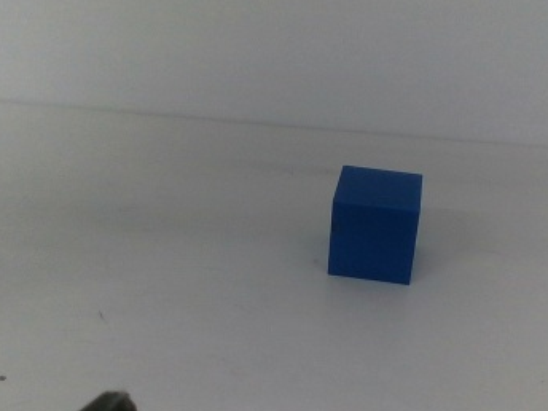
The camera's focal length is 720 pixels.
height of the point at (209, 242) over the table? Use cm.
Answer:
about 0.0 cm
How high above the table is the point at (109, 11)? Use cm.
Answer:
about 8.6 cm
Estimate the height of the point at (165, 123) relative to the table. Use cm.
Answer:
about 0.0 cm
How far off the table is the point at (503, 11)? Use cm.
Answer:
about 11.2 cm
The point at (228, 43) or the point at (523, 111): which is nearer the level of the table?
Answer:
the point at (523, 111)
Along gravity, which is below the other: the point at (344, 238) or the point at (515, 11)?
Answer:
the point at (344, 238)
